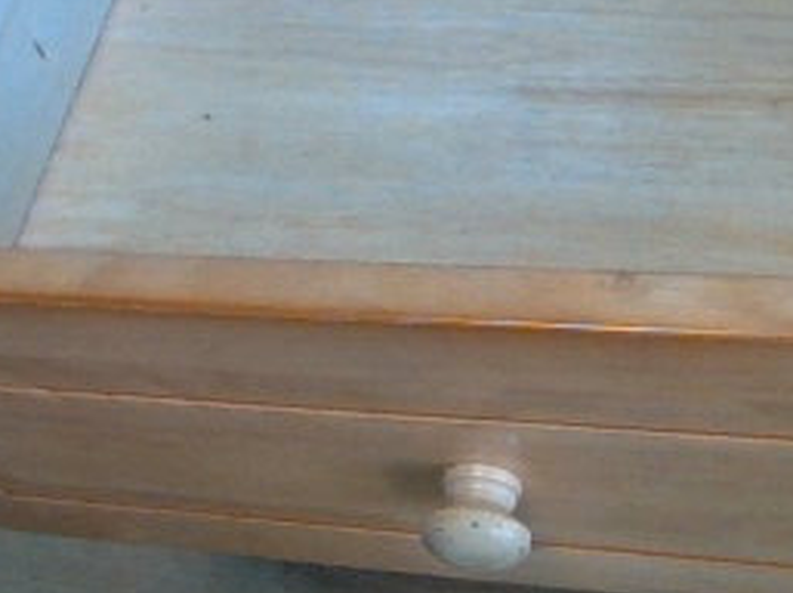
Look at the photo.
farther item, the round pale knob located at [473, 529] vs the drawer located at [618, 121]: the drawer
